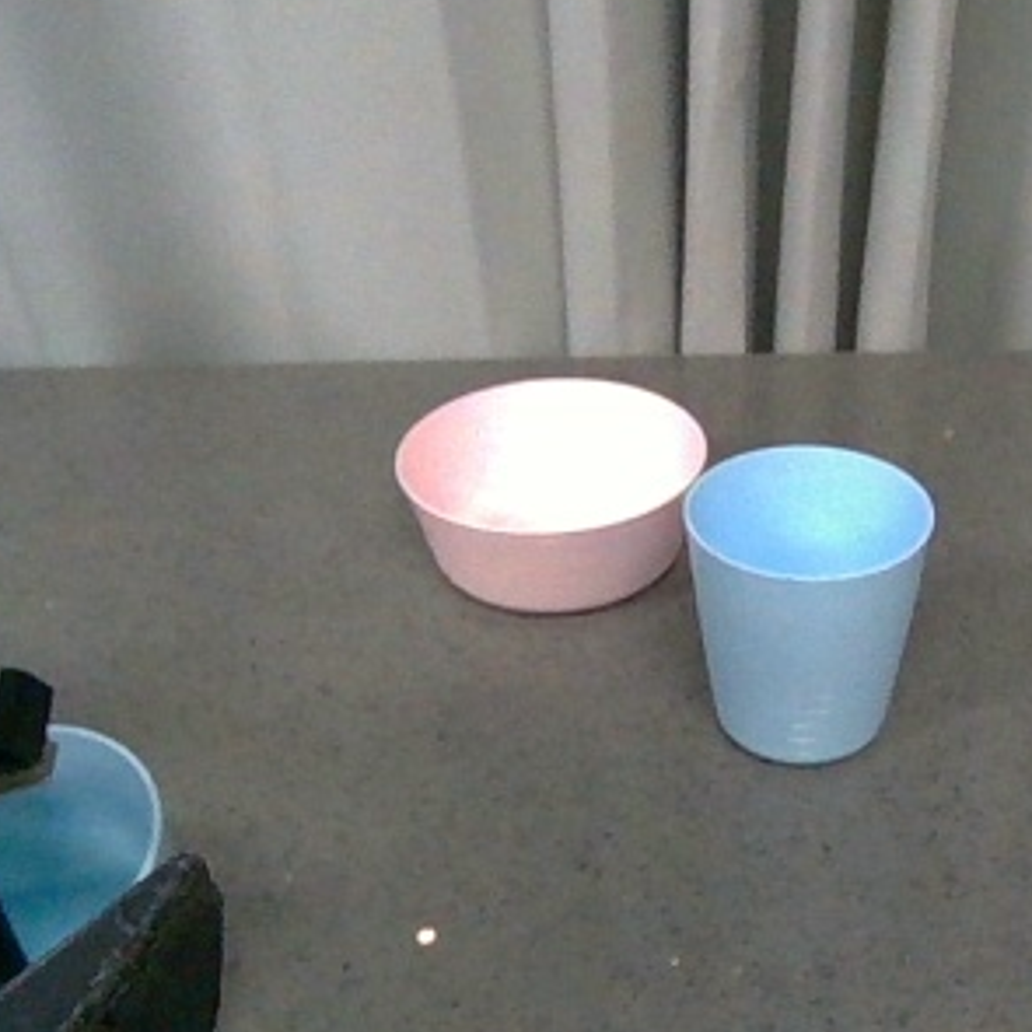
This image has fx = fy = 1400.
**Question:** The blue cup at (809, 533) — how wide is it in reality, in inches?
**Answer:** about 2.6 in

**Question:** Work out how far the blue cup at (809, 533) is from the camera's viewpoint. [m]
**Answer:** about 0.472 m

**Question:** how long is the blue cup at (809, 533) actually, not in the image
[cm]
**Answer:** about 10.4 cm

